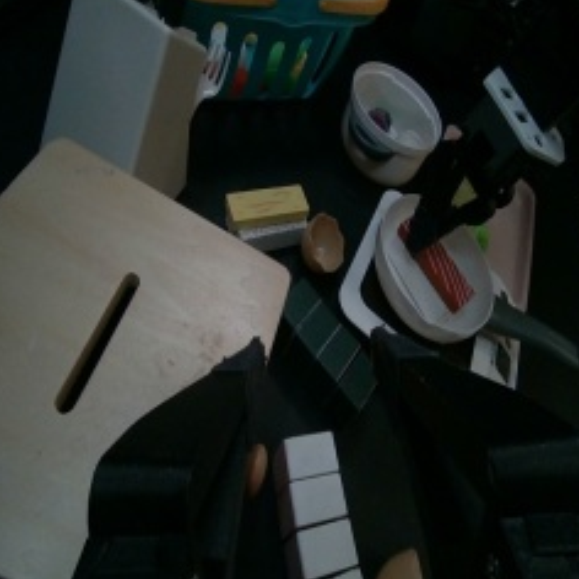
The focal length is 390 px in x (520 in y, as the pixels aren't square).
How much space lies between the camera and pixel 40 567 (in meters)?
0.139

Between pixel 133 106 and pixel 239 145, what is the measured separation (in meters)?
0.161

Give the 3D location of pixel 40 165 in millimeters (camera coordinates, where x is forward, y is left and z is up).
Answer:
(204, 132, 49)

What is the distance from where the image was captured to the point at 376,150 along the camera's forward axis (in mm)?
421

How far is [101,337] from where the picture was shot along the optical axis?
18.6 centimetres

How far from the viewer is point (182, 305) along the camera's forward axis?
0.641ft

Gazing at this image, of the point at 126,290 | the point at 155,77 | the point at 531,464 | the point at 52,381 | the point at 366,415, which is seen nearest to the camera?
the point at 531,464

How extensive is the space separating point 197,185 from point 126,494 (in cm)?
32.4

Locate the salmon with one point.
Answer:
(445,273)

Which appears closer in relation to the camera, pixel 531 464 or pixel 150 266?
pixel 531 464

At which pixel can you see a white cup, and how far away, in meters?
(388, 116), 0.493 meters

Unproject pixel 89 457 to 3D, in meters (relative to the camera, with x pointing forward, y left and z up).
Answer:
(0.157, 0.081, -0.051)

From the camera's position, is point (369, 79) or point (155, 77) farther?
point (369, 79)

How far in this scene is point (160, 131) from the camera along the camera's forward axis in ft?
0.928

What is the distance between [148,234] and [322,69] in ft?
1.034

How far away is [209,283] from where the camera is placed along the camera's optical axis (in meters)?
0.204

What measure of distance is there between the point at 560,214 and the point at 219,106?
51.6 centimetres

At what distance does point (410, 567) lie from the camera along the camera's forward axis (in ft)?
0.797

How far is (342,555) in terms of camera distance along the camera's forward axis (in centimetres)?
23.6
